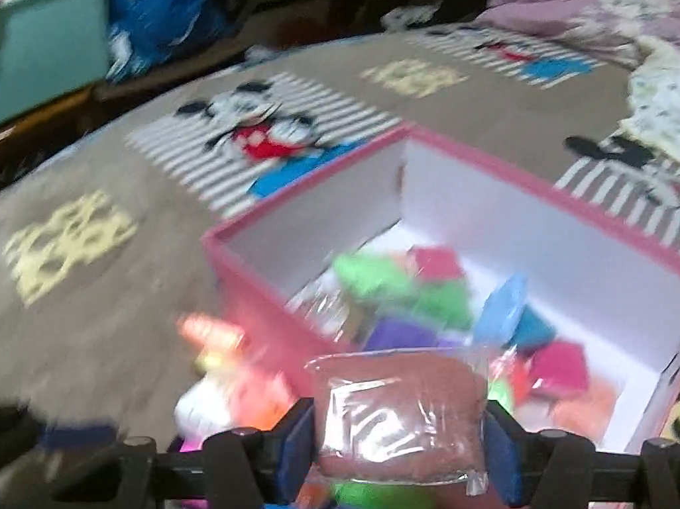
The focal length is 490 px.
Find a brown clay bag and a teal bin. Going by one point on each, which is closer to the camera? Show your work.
Brown clay bag: pixel (400, 412), depth ≈ 12.5 cm
Teal bin: pixel (22, 47), depth ≈ 77.5 cm
Depths: 12.5 < 77.5
Closer: brown clay bag
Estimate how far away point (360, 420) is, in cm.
12.5
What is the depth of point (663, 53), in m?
0.823
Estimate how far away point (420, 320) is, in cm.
34.6
